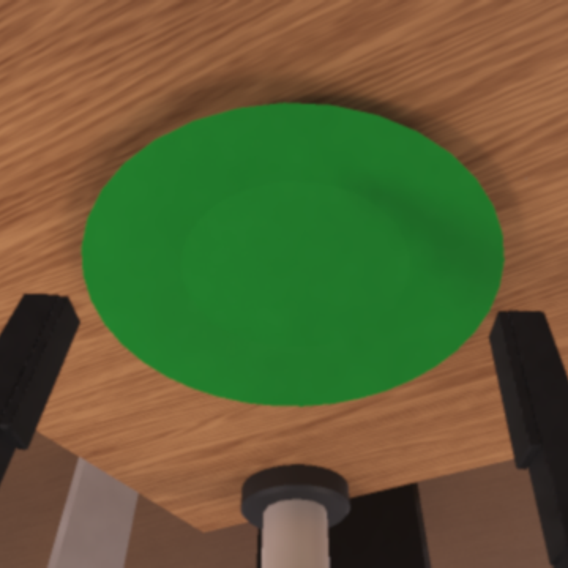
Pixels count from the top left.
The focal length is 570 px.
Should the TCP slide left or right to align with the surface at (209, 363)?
left

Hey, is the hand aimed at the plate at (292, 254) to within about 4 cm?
No.

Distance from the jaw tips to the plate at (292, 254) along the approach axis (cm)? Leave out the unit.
11.1

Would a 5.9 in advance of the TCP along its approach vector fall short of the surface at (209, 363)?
No.

